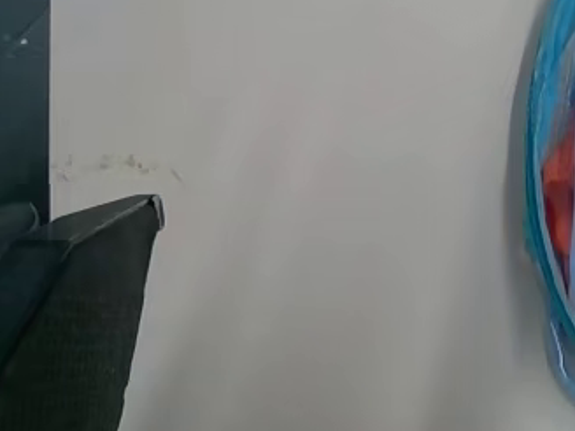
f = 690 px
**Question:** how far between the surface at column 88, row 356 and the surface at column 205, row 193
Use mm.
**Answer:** 218

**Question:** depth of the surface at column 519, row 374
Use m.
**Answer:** 0.23

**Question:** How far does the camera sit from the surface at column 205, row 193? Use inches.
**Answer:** 12

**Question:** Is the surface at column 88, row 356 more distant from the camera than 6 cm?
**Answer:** Yes

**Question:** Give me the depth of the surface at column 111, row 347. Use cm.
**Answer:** 9

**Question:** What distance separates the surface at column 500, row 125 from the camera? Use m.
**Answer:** 0.28

